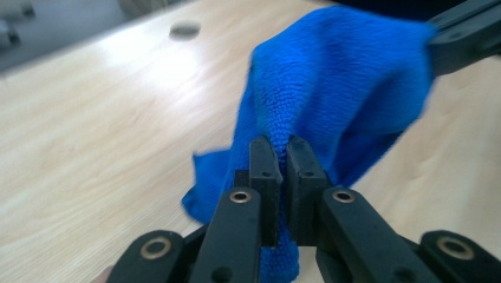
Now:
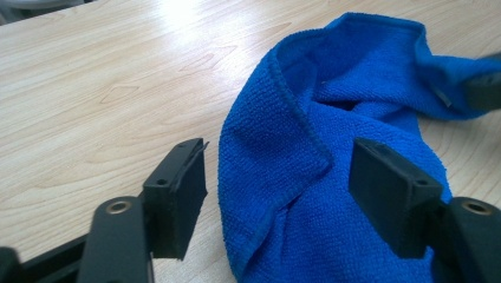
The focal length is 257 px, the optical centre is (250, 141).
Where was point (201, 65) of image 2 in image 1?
[125, 122]
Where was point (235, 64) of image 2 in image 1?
[153, 117]
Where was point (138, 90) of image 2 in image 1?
[74, 151]
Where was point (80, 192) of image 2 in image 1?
[33, 243]
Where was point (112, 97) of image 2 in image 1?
[52, 161]
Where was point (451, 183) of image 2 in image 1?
hidden
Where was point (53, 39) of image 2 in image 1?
out of view
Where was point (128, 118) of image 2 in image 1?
[67, 177]
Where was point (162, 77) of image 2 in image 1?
[93, 137]
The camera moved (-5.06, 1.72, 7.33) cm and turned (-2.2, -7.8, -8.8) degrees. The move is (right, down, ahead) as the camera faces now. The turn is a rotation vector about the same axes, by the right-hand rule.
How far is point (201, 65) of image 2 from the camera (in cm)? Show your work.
Same point in image 1: (125, 122)
Lens distortion: small
With the camera's turn undone = (125, 122) rotated by (2.2, 7.8, 8.8) degrees = (170, 98)
Shift in y = 98 - 65 = 33 px
Pixels from centre = 98 - 141 = -43 px
Depth = (focal length × move down - pixels from centre × move ahead) / shift = (257 × 1.72 - (-43) × 7.33) / 33 = (442.04 - (-315.19)) / 33 = 757.23 / 33 = 22.9 cm
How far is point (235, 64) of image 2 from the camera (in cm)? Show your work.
Same point in image 1: (153, 117)
Lens distortion: small
With the camera's turn undone = (153, 117) rotated by (2.2, 7.8, 8.8) degrees = (196, 97)
Shift in x = 196 - 235 = -39 px
Pixels from centre = 196 - 250 = -54 px
Depth = (focal length × move right - pixels from centre × move ahead) / shift = (257 × (-5.06) - (-54) × 7.33) / (-39) = (-1300.42 - (-395.82)) / (-39) = -904.6 / (-39) = 23.2 cm
